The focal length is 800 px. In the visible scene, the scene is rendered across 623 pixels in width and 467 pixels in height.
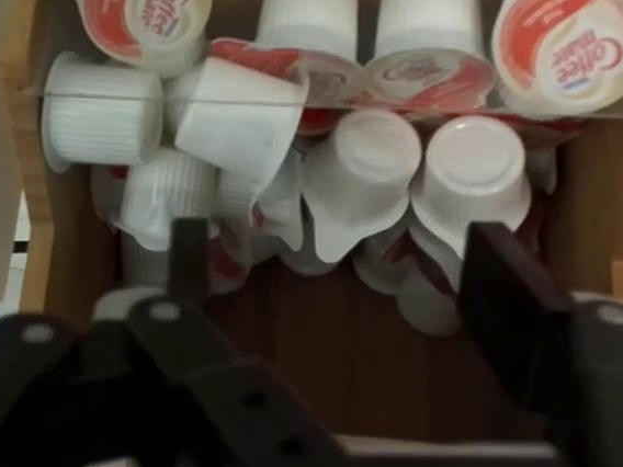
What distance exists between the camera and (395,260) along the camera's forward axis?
307mm

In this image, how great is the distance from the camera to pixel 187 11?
20.0 cm

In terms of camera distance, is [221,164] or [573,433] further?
[221,164]

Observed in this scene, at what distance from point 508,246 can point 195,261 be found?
0.059 m

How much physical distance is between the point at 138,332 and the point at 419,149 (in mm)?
138

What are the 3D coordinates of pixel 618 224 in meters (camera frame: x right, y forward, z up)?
(0.081, 0.230, 0.003)

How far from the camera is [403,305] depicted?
1.043 ft

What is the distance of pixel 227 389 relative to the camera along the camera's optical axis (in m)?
0.098

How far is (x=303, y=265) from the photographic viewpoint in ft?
0.997

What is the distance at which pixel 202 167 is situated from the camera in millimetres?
228

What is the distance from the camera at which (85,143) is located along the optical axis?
0.675 ft

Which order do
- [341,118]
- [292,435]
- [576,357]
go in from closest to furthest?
[292,435] < [576,357] < [341,118]

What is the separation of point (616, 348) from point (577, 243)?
140mm

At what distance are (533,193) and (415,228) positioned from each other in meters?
0.040

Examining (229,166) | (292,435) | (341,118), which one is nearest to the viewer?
(292,435)

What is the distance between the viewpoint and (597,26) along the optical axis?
0.205m

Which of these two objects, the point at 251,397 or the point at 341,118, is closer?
the point at 251,397

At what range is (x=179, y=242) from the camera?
14.9cm

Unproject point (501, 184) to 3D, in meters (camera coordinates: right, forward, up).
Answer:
(0.052, 0.233, 0.014)

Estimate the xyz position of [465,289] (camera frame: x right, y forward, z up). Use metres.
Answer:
(0.032, 0.176, -0.012)

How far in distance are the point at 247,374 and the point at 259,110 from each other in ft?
0.359

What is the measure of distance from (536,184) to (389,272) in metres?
0.066

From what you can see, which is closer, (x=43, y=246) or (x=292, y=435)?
(x=292, y=435)
